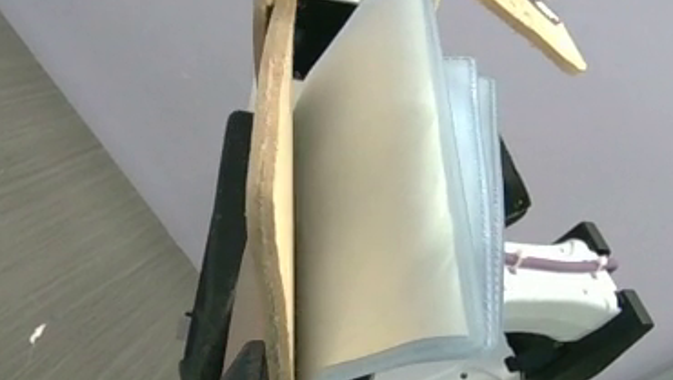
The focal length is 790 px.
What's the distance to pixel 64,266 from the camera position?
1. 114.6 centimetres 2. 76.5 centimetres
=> 2
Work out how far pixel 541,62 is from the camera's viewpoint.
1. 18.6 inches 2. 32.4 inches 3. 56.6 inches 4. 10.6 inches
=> 2
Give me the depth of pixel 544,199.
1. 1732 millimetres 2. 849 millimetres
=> 2
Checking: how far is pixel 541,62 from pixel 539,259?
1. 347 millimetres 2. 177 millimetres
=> 1
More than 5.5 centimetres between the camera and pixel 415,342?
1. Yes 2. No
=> 1
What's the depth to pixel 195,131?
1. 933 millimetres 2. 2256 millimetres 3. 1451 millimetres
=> 1
